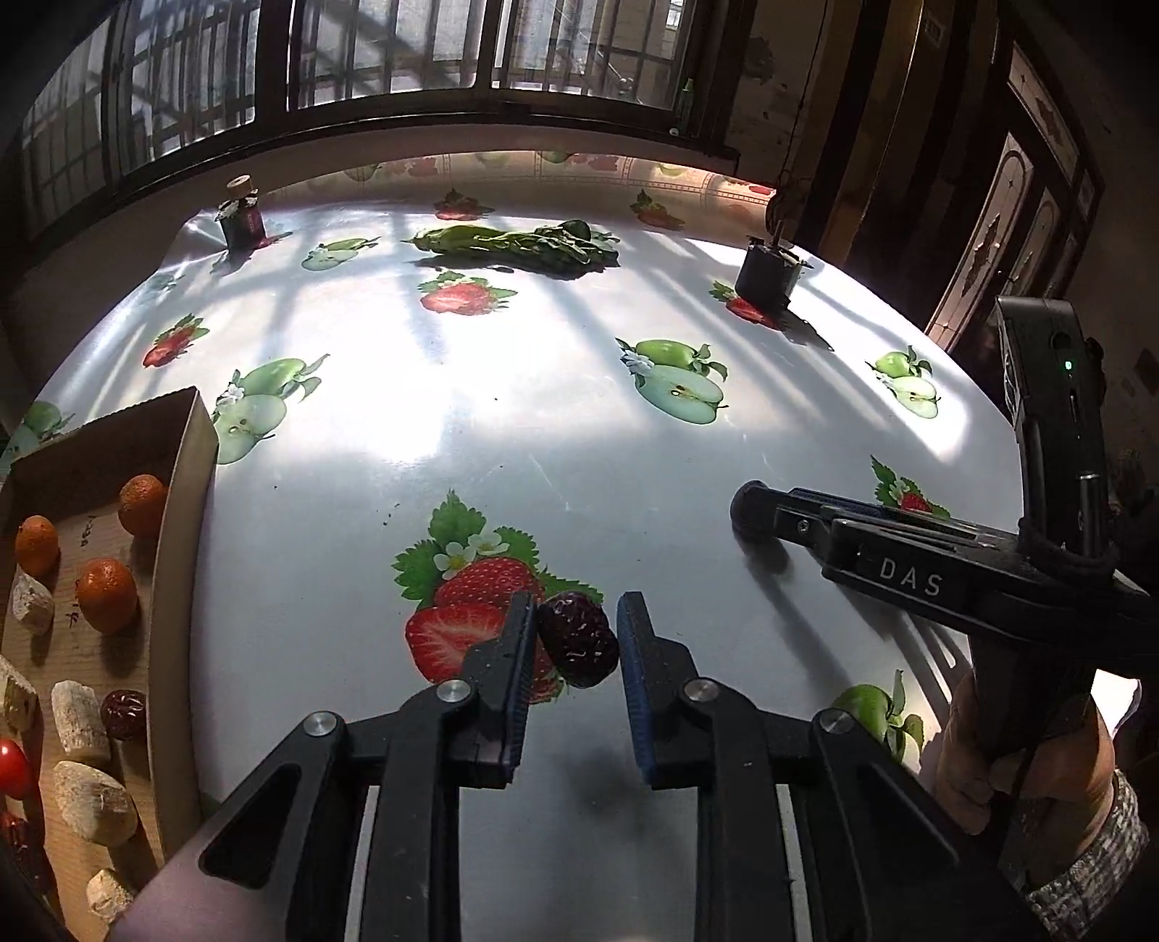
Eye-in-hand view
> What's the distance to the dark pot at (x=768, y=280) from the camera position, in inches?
Depth: 14.3 in.
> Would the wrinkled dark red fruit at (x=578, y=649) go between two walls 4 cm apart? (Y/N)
Y.
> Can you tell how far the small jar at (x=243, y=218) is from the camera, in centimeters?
The small jar at (x=243, y=218) sits about 35.4 cm away.
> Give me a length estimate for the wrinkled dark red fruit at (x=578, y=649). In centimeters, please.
Probably 2.7 cm.
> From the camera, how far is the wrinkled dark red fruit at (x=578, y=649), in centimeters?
I'd estimate 11.3 cm.
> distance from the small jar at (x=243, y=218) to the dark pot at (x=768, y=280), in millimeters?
Close to 606 mm.
